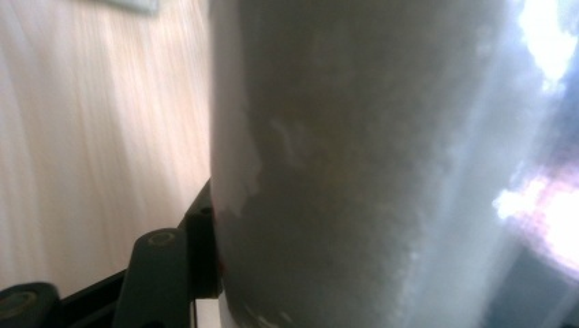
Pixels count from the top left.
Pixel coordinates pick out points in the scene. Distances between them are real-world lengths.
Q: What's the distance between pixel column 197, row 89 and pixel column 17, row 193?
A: roughly 0.106 metres
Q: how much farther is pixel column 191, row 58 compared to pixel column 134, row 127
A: roughly 0.036 metres
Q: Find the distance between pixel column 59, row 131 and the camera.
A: roughly 0.126 metres
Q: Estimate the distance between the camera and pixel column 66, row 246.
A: roughly 0.123 metres
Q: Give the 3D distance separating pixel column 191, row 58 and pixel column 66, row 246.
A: roughly 0.125 metres
